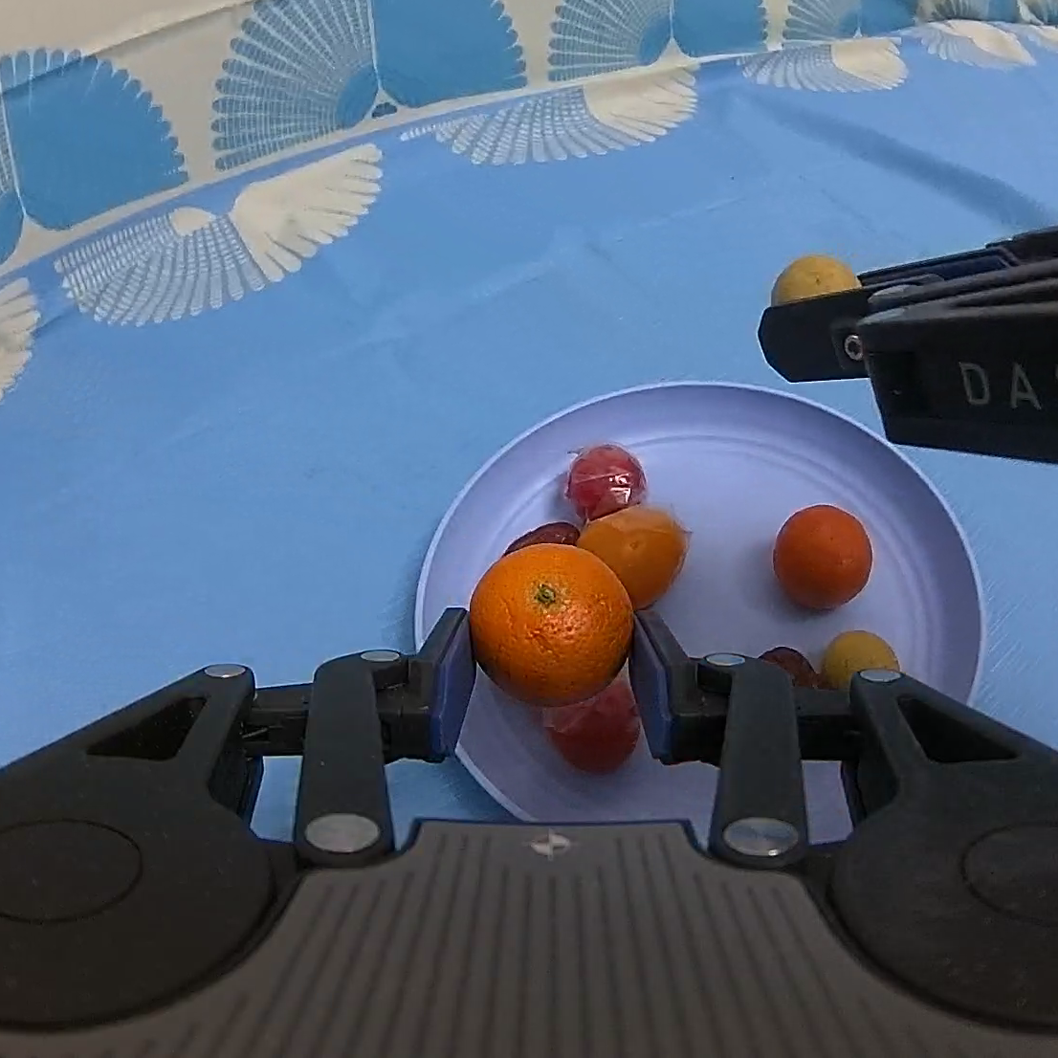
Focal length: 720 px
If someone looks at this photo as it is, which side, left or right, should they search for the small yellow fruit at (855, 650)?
Right

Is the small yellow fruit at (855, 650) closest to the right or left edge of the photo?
Right

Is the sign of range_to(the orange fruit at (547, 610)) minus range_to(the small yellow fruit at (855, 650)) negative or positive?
Negative

